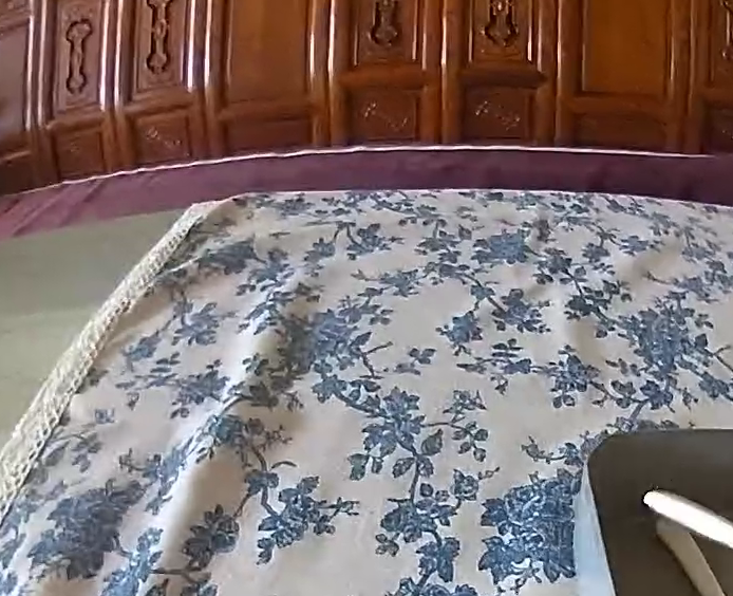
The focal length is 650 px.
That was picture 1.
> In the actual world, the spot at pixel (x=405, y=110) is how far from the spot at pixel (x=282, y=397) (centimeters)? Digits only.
100.5
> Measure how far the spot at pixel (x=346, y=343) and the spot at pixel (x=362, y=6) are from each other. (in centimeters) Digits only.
102.3
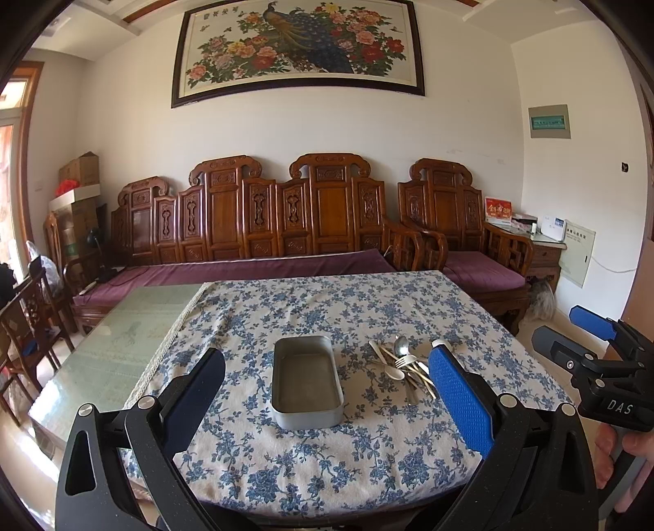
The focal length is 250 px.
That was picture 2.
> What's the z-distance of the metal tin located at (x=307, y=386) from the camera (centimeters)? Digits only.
47.4
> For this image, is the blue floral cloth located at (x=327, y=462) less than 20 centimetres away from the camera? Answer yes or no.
No
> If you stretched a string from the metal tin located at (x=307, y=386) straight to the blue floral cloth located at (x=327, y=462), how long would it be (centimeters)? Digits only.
17.7
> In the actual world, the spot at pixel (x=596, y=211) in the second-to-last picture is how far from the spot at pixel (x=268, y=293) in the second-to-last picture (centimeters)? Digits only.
32.8
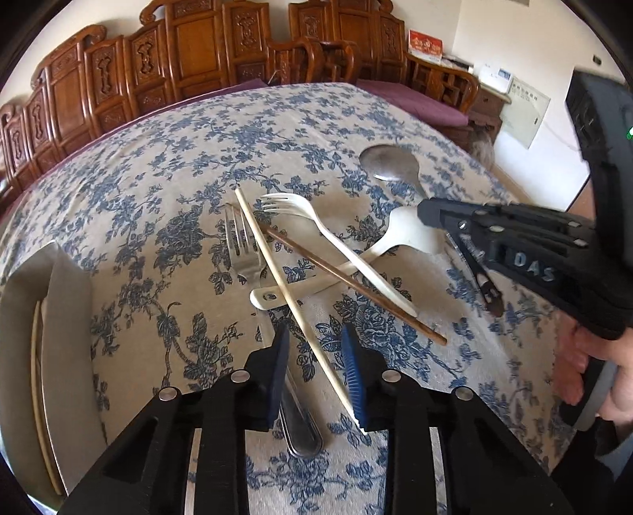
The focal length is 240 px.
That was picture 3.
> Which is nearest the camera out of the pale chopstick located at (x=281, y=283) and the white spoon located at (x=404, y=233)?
pale chopstick
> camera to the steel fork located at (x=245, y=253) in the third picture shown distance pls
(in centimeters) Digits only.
17.7
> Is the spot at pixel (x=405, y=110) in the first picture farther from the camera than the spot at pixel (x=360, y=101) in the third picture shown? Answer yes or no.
Yes
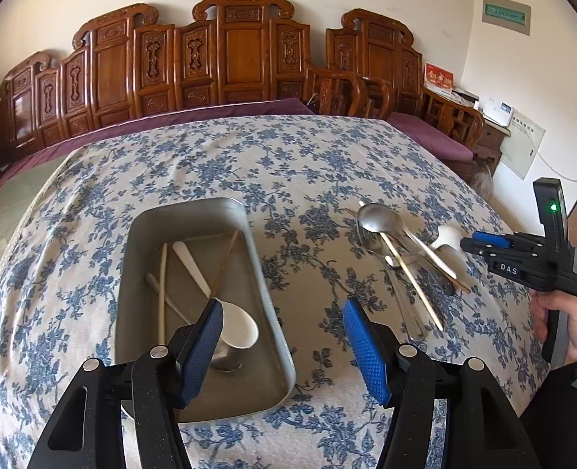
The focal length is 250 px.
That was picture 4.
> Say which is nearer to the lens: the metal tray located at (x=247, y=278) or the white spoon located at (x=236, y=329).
white spoon
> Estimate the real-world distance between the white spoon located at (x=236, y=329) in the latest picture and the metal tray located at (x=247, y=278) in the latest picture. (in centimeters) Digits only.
6.7
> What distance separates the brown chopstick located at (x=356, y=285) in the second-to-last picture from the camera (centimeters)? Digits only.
16.1
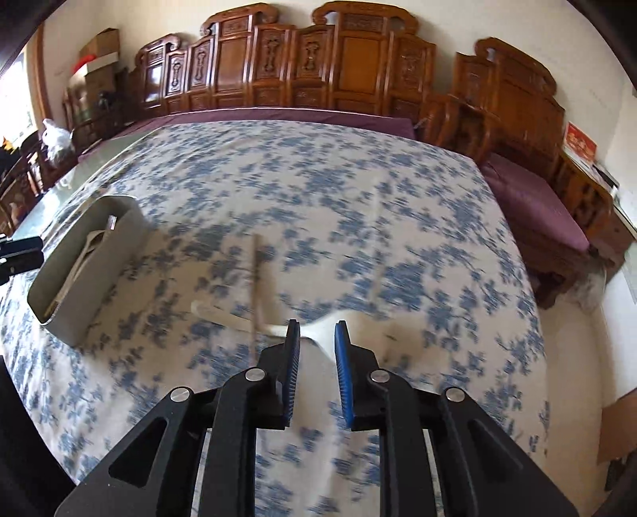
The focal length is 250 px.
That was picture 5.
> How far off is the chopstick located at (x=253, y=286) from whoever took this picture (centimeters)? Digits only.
23.5
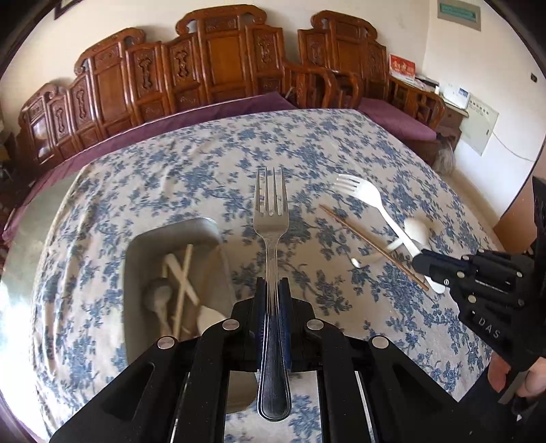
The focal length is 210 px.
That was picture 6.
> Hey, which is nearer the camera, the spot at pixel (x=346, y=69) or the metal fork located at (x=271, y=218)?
metal fork located at (x=271, y=218)
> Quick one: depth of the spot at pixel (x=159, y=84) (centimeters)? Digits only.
83.3
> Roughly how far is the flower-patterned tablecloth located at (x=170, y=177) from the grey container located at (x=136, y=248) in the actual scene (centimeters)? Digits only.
20.6
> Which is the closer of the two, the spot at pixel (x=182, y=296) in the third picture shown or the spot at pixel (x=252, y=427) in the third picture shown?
spot at pixel (x=252, y=427) in the third picture shown
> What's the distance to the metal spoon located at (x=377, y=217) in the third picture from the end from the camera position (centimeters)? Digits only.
29.1
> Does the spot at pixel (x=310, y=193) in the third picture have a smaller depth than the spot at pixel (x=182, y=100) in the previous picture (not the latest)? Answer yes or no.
Yes
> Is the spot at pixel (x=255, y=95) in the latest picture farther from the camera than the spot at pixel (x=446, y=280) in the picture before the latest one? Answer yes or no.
Yes
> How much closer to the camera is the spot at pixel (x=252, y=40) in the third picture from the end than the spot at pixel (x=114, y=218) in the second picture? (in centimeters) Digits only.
46.9
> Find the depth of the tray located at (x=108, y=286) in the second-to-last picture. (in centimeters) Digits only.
21.6
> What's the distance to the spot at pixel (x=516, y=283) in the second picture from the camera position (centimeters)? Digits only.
111.7
